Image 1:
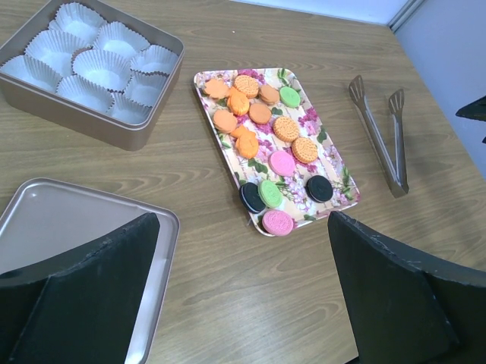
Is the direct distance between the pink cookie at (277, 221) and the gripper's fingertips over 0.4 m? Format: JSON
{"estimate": false}
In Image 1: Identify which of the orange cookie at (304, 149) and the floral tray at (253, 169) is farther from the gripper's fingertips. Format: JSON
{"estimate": "orange cookie"}
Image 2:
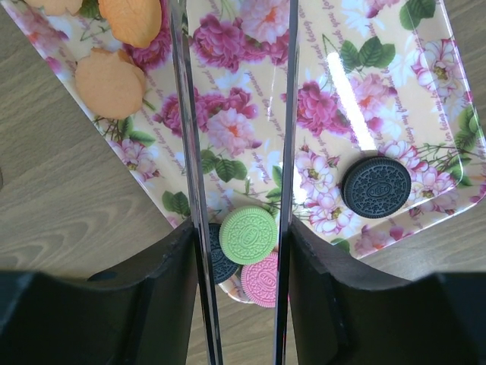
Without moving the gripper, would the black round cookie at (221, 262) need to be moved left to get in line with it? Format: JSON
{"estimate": false}
